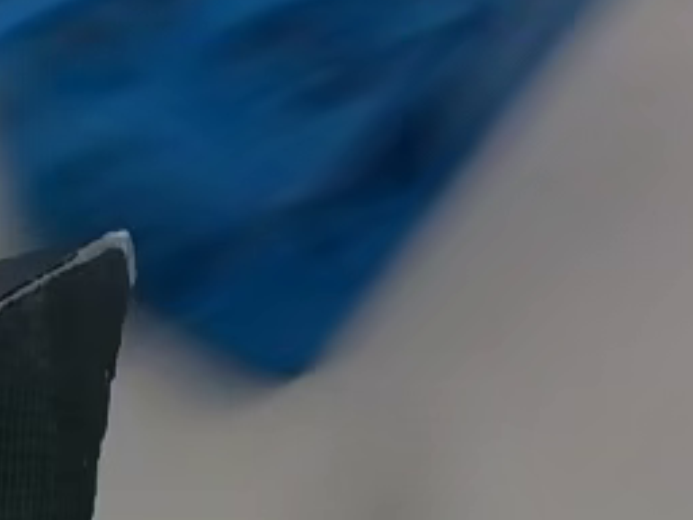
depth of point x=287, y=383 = 182 millimeters.
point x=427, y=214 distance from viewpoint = 200 millimeters.
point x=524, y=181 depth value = 210 millimeters.
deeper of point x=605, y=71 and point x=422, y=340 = Point x=605, y=71.
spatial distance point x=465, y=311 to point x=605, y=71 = 73 millimeters.
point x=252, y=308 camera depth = 185 millimeters.
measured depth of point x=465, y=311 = 191 millimeters.
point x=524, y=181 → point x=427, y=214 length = 23 millimeters.
